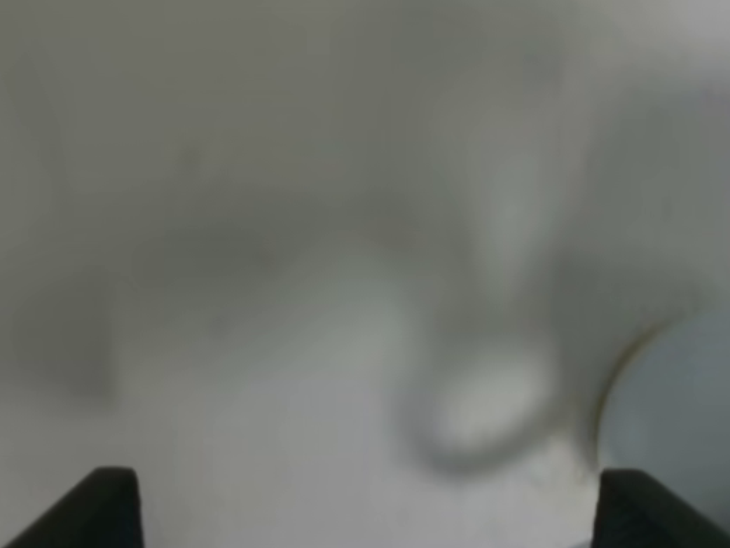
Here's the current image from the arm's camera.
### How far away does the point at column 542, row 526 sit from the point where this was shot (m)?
0.176 metres

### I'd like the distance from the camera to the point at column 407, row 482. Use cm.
16.6 centimetres

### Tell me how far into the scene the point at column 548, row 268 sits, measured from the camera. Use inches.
6.6 inches

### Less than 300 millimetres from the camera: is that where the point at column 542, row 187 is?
yep

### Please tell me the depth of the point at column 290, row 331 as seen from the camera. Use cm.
15.5 centimetres

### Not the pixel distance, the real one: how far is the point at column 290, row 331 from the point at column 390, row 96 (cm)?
4.6 centimetres

